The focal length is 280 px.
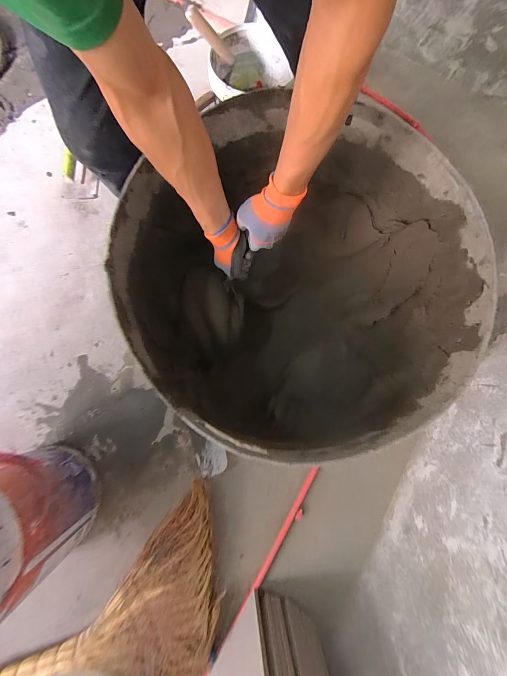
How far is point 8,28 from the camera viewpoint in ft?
2.96

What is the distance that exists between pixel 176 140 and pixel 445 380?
489 millimetres

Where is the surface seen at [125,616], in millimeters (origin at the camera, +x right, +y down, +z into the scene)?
(-278, 605, 693)

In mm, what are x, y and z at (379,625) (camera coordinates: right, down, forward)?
(256, 568, 610)

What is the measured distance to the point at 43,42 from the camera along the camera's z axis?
1.133ft

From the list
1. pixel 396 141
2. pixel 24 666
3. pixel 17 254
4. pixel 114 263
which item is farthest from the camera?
pixel 17 254

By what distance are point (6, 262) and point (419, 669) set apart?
1306 millimetres

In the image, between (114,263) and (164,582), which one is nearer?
(114,263)

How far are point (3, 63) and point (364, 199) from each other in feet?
4.24

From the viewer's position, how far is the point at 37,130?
913 mm

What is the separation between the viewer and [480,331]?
1.305ft

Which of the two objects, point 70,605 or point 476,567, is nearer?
point 476,567

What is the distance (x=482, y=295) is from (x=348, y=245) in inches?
12.79

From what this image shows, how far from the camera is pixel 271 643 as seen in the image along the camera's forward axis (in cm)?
60.3

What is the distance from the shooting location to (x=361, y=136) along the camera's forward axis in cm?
49.6

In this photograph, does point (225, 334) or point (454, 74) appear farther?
point (454, 74)

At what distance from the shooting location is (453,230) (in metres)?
0.47

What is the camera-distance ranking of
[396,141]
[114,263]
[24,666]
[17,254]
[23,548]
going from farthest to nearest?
[17,254]
[24,666]
[23,548]
[396,141]
[114,263]

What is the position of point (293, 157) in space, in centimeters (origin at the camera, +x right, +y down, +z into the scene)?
(5.3, -23.3, 34.2)

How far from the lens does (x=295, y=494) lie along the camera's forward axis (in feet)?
2.51

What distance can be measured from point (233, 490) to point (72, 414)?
473 millimetres

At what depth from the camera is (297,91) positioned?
0.949 ft

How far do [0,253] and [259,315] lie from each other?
797mm
